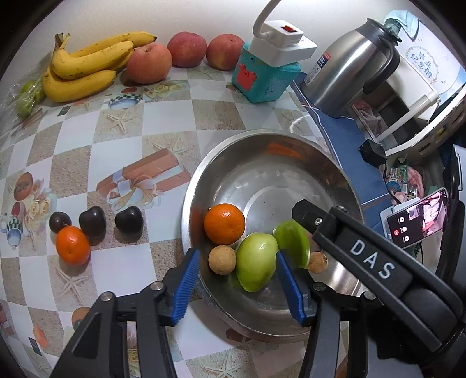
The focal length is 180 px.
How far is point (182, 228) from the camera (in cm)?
13.0
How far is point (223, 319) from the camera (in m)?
0.12
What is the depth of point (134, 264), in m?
0.14
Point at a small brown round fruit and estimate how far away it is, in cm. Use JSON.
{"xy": [222, 257], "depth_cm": 14.0}
